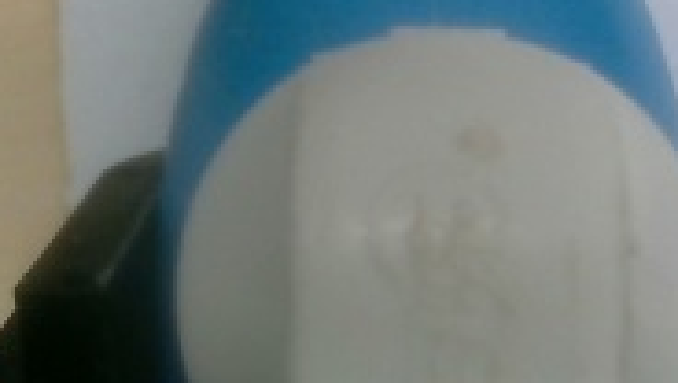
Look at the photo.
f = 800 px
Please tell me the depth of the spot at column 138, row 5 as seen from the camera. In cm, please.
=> 41.3
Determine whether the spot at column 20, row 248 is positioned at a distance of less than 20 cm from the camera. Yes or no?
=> no
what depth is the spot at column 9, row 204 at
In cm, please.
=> 42.6
